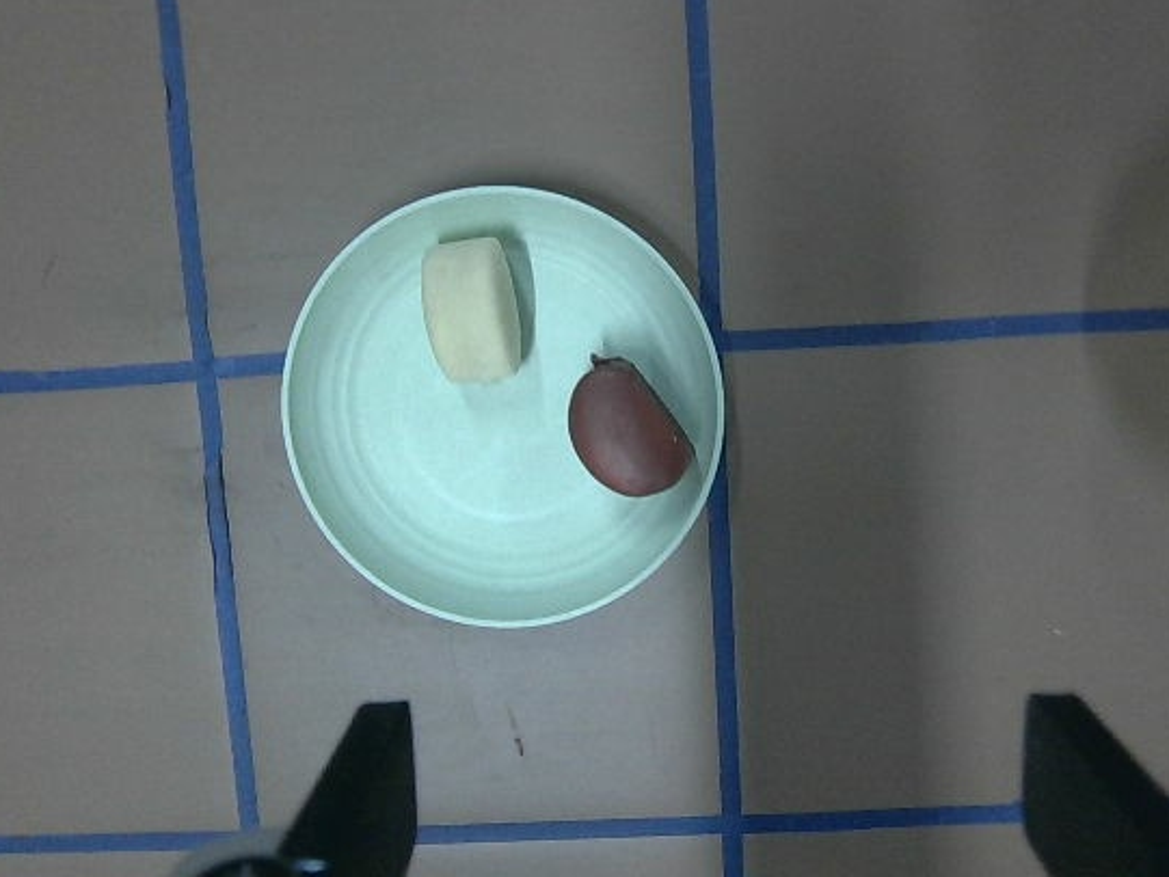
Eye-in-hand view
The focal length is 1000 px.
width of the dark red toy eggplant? 2.3 inches
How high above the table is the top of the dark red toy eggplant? 1.8 inches
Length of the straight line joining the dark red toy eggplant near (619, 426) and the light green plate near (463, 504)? 3.8 inches
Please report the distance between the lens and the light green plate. 18.8 inches
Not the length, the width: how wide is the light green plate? 7.8 inches
